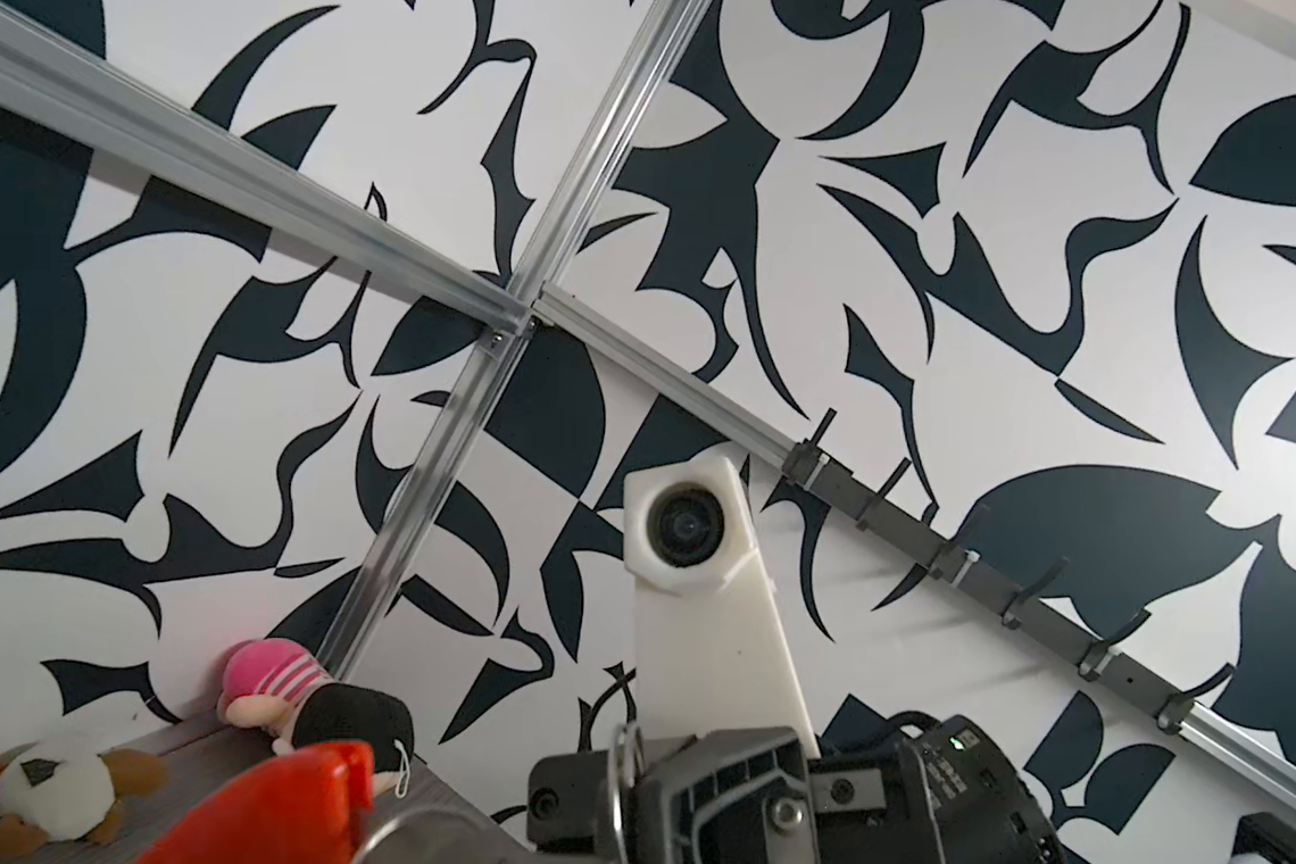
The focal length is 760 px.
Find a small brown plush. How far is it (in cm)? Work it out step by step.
Pixel: (56, 791)
Opposite edges: (49, 739), (82, 839)
Span in the image = √((82 − 49)² + (839 − 739)²) = 105 px
Real span ≈ 6.6 cm
Distance = focal length × real span / span in the image = 760 × 6.6 / 105 = 47.8 cm
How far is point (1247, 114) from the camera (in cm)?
65.0
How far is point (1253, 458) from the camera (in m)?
0.666
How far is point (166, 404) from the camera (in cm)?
48.3
